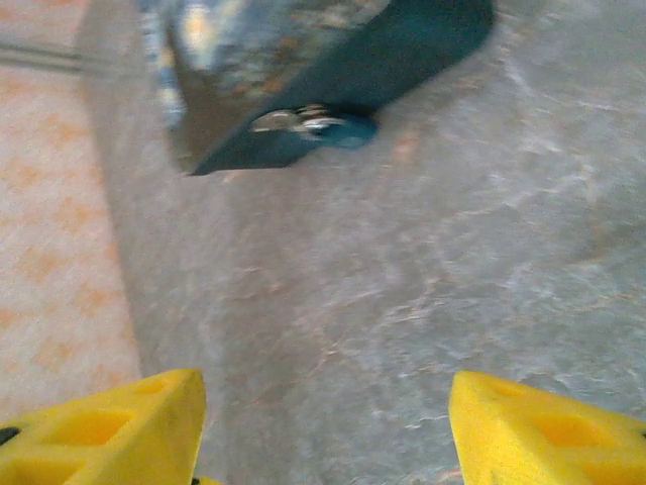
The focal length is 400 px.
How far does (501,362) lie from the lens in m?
0.186

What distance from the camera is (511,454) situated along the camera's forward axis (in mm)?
65

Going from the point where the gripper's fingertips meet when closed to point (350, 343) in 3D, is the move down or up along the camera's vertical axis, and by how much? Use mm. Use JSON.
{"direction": "down", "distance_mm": 33}

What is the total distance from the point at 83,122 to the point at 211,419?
1.824ft

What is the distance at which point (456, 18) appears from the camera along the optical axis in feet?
0.482

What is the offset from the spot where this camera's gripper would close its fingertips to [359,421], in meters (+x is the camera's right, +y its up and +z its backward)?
(0.022, -0.087, -0.170)

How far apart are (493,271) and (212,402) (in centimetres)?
35.9

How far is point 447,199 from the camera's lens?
7.63 inches

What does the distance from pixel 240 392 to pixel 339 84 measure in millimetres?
313

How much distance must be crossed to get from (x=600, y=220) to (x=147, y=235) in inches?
18.83

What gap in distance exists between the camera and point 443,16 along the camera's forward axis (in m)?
0.141

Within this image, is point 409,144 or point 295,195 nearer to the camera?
point 409,144

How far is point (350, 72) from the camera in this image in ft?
0.522

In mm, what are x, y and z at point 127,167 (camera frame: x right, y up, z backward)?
(-261, 94, -514)

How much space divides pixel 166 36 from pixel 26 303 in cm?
57.0

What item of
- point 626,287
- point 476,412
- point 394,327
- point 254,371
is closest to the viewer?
point 476,412

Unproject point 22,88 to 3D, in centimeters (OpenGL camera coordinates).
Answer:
(-48.9, 24.2, -62.8)

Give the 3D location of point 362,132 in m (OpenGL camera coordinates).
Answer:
(0.019, 0.057, -0.210)

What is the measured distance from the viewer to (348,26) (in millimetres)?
130

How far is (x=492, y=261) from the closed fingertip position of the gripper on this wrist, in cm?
12.0

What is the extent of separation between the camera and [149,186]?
18.45 inches

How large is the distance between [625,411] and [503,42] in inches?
6.13

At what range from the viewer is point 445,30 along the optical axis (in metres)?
0.149

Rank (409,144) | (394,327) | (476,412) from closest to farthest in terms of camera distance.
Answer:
1. (476,412)
2. (409,144)
3. (394,327)

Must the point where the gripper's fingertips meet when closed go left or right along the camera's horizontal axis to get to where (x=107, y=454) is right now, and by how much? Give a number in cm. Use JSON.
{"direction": "left", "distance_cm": 3.3}

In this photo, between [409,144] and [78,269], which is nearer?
[409,144]

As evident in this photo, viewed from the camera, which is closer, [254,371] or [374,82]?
[374,82]
